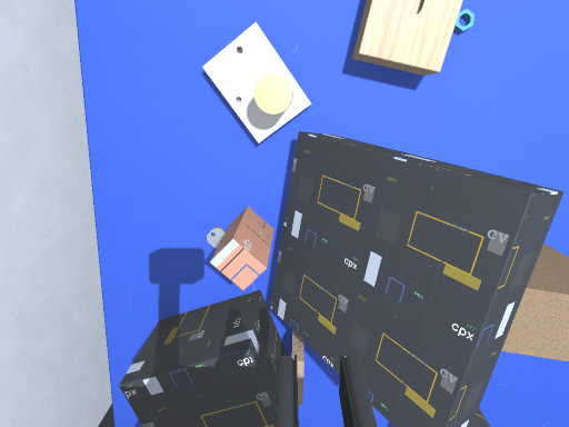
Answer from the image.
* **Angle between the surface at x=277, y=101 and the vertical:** 90°
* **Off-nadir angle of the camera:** 17°
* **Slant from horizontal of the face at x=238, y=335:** 90°
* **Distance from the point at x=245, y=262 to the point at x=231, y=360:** 7.6 centimetres
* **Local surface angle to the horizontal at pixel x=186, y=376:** 0°
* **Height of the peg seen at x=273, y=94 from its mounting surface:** 3.6 centimetres
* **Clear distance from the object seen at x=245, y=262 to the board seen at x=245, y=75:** 5.7 centimetres
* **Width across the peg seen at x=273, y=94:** 2.6 centimetres
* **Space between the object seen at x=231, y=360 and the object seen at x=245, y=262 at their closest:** 4.3 centimetres
